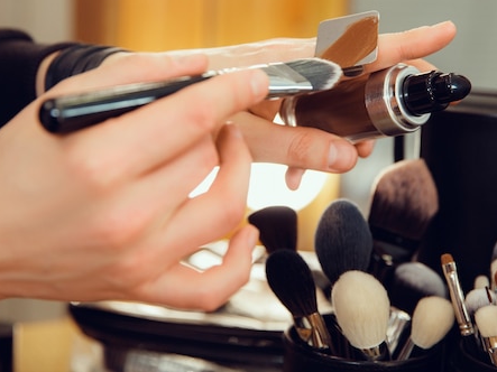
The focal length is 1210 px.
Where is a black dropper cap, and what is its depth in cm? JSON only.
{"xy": [433, 91], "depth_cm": 61.1}
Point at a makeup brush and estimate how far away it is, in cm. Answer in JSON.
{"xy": [154, 91], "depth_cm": 52.4}
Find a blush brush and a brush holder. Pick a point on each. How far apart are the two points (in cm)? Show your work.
Blush brush: at (399, 214), depth ≈ 68.9 cm
Brush holder: at (493, 177), depth ≈ 72.4 cm
Gap in the image plane ≈ 6.2 cm
Depth gap = 72.4 − 68.9 = 3.5 cm
Straight-line distance = √(gap in the image plane² + depth gap²) = √(6.2² + 3.5²) = 7.1 cm
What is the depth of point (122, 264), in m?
0.53
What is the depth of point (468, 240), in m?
0.73
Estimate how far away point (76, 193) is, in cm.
50.9
